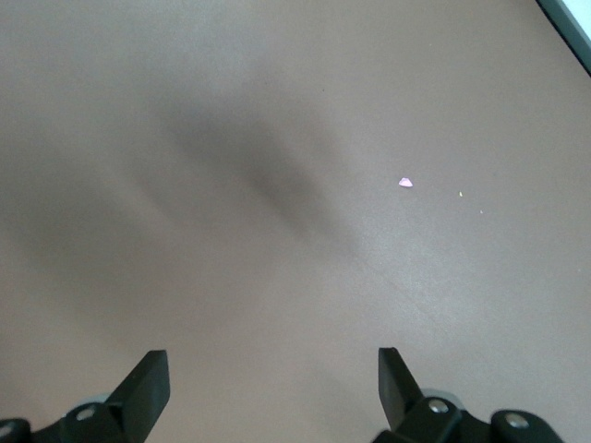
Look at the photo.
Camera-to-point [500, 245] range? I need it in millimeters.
296
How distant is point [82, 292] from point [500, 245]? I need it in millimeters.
370
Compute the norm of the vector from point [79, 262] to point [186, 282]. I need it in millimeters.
101
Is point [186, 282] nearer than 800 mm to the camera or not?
yep
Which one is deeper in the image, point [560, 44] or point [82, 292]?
point [82, 292]
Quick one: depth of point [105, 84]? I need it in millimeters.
301
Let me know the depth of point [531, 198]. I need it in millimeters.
290
